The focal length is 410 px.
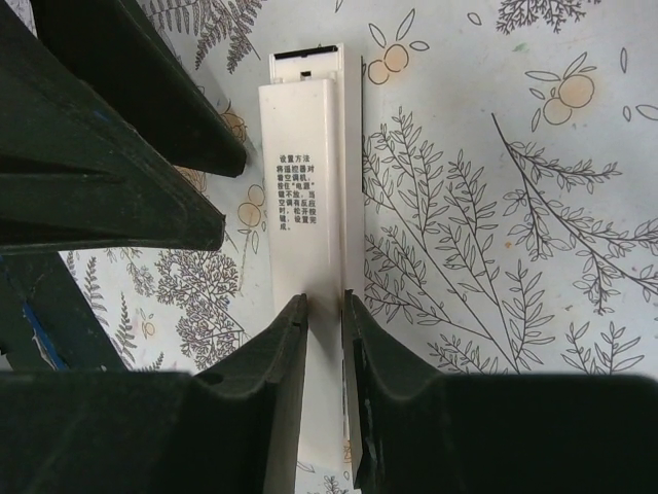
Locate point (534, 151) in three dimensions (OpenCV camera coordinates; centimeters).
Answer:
(6.9, -3.4, 13.5)

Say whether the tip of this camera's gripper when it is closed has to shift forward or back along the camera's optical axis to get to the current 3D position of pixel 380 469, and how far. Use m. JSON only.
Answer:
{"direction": "back", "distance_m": 0.084}

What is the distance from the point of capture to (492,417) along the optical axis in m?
0.032

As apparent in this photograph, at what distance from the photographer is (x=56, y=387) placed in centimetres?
3.4

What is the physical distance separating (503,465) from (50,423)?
35mm

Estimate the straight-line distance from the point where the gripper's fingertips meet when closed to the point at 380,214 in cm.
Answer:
4.2

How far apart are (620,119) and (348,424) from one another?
14.3 cm

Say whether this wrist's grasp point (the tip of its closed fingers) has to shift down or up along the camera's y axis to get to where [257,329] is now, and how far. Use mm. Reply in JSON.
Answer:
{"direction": "down", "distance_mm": 20}

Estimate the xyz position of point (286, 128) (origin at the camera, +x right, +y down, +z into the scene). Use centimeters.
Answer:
(-1.5, -4.2, 13.8)

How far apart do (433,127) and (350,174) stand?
1.38 inches

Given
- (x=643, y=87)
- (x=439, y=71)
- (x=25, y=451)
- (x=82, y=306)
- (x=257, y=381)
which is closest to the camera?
(x=25, y=451)

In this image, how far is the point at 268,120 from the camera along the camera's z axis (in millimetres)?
140

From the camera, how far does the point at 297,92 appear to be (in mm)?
134

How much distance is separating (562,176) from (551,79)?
0.031 meters

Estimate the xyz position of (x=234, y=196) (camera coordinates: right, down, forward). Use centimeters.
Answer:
(-4.4, -2.6, 19.0)

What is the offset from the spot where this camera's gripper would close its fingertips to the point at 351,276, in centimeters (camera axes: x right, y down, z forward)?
(1.0, -1.0, 0.5)

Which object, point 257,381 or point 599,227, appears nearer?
point 257,381

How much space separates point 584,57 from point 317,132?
86mm

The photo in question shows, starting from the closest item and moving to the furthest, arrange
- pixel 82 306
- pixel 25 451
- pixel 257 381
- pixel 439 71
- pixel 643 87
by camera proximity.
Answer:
pixel 25 451, pixel 257 381, pixel 643 87, pixel 439 71, pixel 82 306

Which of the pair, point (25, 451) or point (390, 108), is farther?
point (390, 108)

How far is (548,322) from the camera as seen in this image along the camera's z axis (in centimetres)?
14.4

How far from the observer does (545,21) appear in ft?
0.415

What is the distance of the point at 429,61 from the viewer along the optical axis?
14.3 cm

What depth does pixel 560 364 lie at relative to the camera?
145mm

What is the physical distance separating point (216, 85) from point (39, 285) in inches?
7.93

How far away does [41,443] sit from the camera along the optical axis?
31 millimetres

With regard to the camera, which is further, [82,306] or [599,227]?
[82,306]
